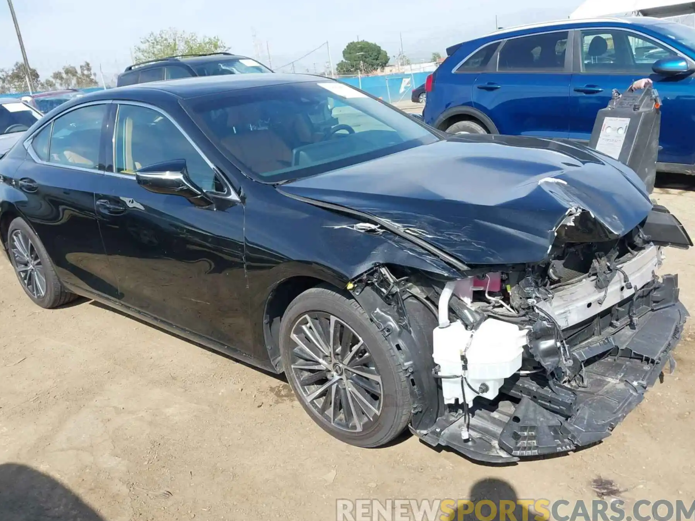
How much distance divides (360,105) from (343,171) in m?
1.09

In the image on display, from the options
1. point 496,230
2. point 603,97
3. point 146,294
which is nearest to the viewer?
point 496,230

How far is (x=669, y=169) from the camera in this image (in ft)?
20.9

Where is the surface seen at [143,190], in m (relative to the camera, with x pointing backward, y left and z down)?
(-3.58, 1.21, -0.41)

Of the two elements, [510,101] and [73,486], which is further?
[510,101]

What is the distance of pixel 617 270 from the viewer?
292 cm

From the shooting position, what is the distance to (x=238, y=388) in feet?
12.3

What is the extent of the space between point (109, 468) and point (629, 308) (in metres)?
2.83

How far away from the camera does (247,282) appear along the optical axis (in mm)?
3132

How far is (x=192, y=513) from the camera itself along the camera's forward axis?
2761 mm

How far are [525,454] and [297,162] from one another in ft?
6.31

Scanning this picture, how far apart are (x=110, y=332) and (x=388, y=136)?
268 cm

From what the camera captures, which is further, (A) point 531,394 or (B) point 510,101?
(B) point 510,101

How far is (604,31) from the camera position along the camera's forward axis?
21.5ft

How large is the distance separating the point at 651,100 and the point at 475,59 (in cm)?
271

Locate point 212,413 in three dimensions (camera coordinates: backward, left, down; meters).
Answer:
(-3.50, 0.78, 0.89)

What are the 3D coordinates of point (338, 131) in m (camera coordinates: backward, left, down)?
(-3.79, 0.06, -0.81)

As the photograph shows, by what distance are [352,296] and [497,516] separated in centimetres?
112

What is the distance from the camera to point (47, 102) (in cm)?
1675

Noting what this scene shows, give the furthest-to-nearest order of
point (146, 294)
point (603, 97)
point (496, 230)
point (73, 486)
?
point (603, 97) > point (146, 294) > point (73, 486) > point (496, 230)

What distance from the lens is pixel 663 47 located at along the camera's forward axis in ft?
20.4

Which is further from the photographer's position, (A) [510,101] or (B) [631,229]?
(A) [510,101]

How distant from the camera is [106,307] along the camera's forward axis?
5.30m
